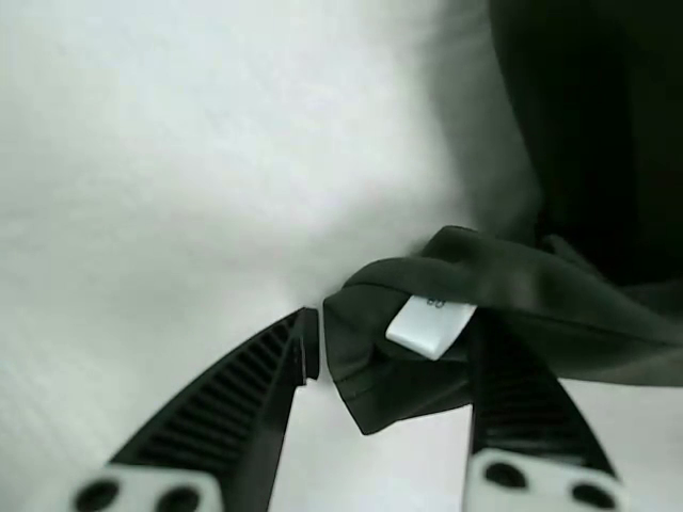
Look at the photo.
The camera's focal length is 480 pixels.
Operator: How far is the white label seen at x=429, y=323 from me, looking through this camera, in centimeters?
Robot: 11.6
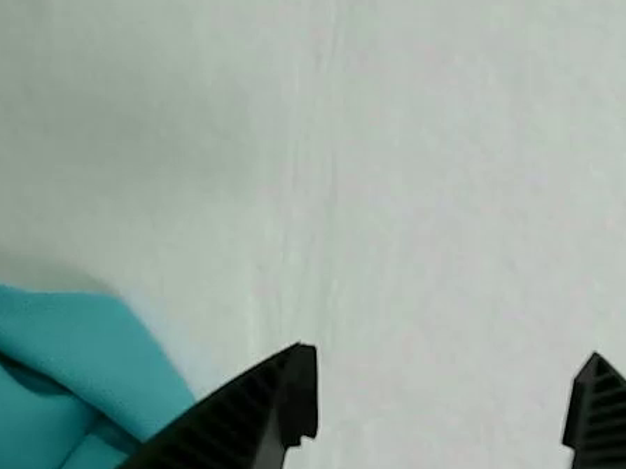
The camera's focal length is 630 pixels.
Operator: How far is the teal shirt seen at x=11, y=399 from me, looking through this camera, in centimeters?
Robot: 19.5
